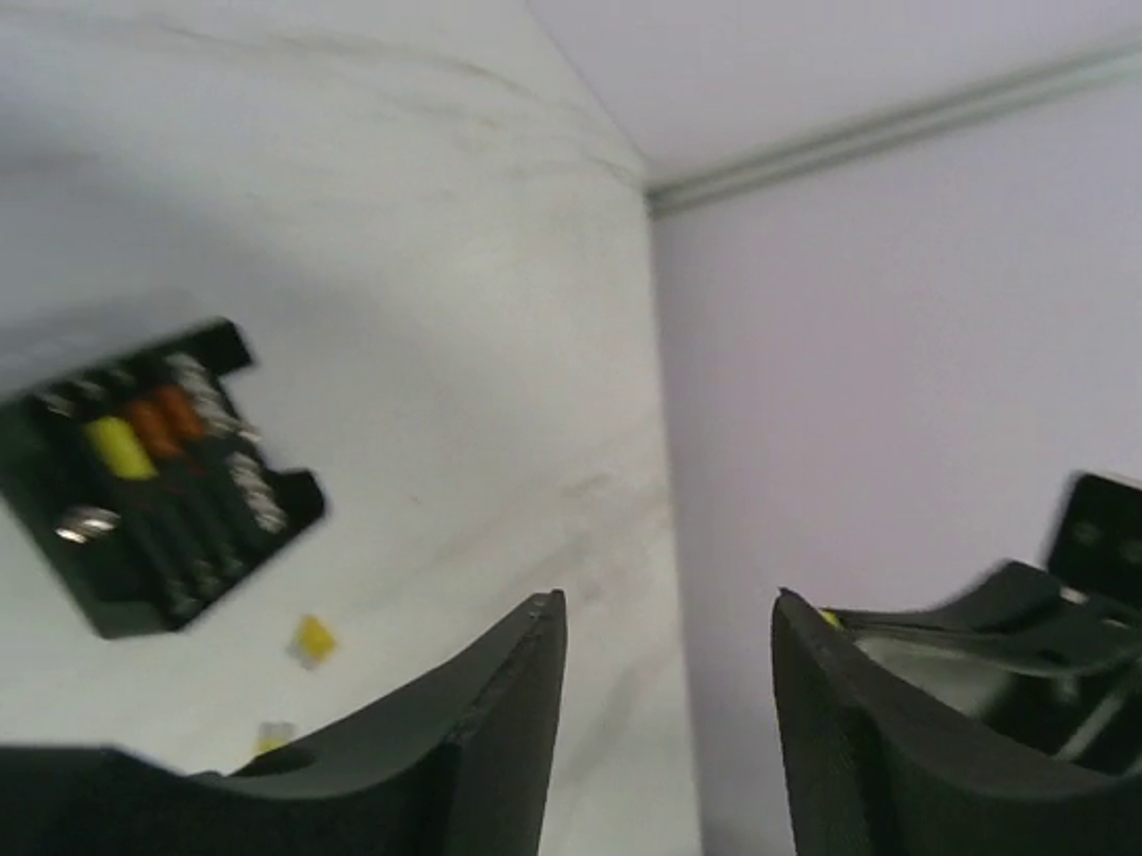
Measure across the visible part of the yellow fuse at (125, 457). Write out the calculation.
Real size ≈ 2.0 cm
Endpoints: (102, 420), (138, 478)
Size in pixels = √((138 - 102)² + (478 - 420)²) = 68 px
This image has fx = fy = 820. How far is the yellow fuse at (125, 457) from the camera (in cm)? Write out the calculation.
Distance = focal length × real size / size in pixels = 820 × 2.0 / 68 = 24.1 cm
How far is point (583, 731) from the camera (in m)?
0.556
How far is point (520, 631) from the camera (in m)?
0.120
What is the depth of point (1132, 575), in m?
0.271
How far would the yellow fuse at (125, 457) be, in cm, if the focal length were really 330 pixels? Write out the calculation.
Distance = focal length × real size / size in pixels = 330 × 2.0 / 68 = 9.7 cm
